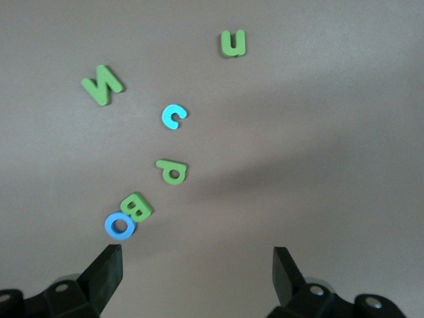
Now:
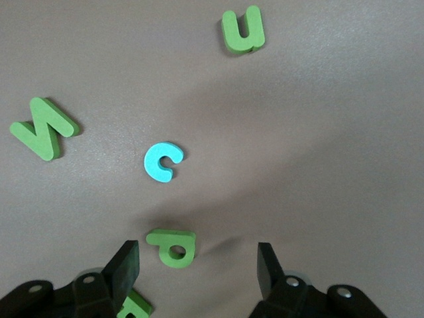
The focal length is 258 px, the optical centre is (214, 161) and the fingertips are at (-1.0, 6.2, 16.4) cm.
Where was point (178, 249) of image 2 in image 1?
[175, 172]
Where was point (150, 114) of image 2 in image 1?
[169, 86]
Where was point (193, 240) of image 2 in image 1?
[185, 168]
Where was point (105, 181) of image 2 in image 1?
[134, 123]
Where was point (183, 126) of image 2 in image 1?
[188, 97]
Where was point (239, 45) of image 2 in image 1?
[229, 52]
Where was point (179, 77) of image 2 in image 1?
[190, 65]
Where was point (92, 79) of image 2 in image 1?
[136, 58]
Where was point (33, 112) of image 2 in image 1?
[97, 74]
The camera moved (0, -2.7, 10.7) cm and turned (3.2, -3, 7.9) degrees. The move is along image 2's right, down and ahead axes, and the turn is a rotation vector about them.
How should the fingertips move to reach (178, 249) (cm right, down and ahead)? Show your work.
Same point in image 1: (175, 172)
Lens distortion: small
Without the rotation = (175, 172) rotated by (-3.2, 3, -7.9) degrees = (191, 191)
Parallax in y = 191 - 249 = -58 px
Pixels from centre = 191 - 161 = 30 px
Depth = (focal length · move down - pixels from centre · move ahead) / parallax = (258 · (-2.7) - 30 · 10.7) / (-58) = (-696.6 - 321) / (-58) = -1017.6 / (-58) = 17.5 cm
Right of the camera = (x - centre x) · depth / focal length = (178 - 214) · 17.5 / 258 = -2.4 cm
Down from the camera = (y - centre y) · depth / focal length = (249 - 161) · 17.5 / 258 = 6.0 cm
Offset = (right, down, depth) - fingertips = (-2.4, 6.0, 17.5) - (-1.0, 6.2, 16.4) = (-1.4, -0.2, 1.1) cm
Between the fingers? maybe
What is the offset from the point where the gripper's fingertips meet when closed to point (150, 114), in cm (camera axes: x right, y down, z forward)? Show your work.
Same point in image 1: (169, 86)
Lens distortion: small
Without the rotation = (169, 86) rotated by (-3.2, 3, -7.9) degrees = (175, 108)
Parallax in x = 175 - 150 = 25 px
Pixels from centre = 175 - 214 = -39 px
Depth = (focal length · move right - pixels from centre · move ahead) / parallax = (258 · 0 - (-39) · 10.7) / 25 = (0 - (-417.3)) / 25 = 417.3 / 25 = 16.7 cm
Right of the camera = (x - centre x) · depth / focal length = (150 - 214) · 16.7 / 258 = -4.1 cm
Down from the camera = (y - centre y) · depth / focal length = (114 - 161) · 16.7 / 258 = -3.0 cm
Offset = (right, down, depth) - fingertips = (-4.1, -3.0, 16.7) - (-1.0, 6.2, 16.4) = (-3.1, -9.2, 0.3) cm
Between the fingers? no
